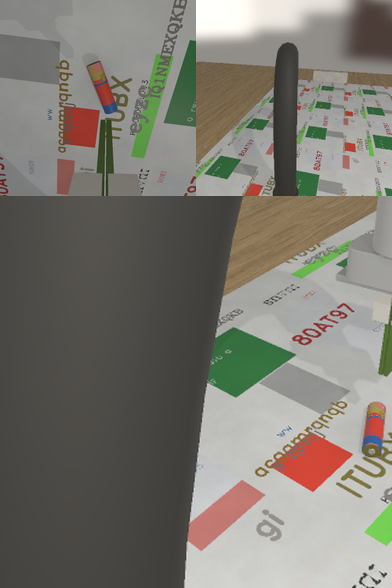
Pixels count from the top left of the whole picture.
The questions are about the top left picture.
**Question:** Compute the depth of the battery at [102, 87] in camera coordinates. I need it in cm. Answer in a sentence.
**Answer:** From the lens, the battery at [102, 87] is about 18.3 cm away.

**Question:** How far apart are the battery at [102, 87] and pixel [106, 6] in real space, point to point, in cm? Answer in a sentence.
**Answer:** The distance from the battery at [102, 87] to pixel [106, 6] is 8.7 cm.

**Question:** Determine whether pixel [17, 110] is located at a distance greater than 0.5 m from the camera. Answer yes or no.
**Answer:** no

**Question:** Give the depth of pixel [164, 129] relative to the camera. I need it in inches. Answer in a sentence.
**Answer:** The depth of pixel [164, 129] is 8.6 in.

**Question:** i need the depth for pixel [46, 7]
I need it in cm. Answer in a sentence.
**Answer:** The distance from the camera to pixel [46, 7] is 17.3 cm.

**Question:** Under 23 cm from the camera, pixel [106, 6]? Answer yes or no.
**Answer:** yes

